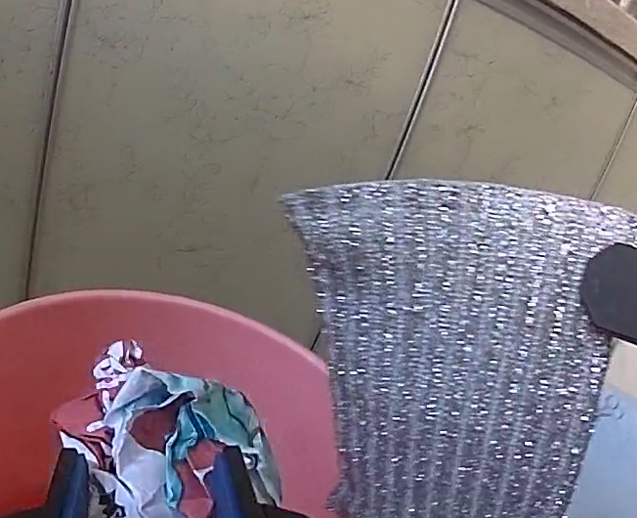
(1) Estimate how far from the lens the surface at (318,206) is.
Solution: around 15.3 centimeters
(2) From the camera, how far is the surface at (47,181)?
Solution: around 56.5 centimeters
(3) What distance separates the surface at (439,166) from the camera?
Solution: around 75.0 centimeters
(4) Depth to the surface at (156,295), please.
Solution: around 30.2 centimeters
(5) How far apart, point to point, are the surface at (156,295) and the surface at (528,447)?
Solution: around 21.6 centimeters
